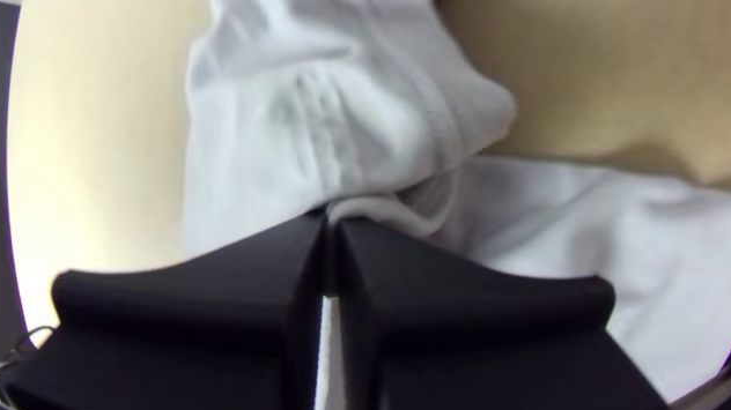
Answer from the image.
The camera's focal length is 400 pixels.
- the surface at (x=595, y=87) or the surface at (x=496, y=124) farther away: the surface at (x=595, y=87)
- which nearer the surface at (x=80, y=235) vs the surface at (x=316, y=213): the surface at (x=316, y=213)
- the surface at (x=352, y=202) ↔ the surface at (x=316, y=213) distance: 1 cm
- greater camera distance (the surface at (x=352, y=202), the surface at (x=593, y=255)): the surface at (x=593, y=255)
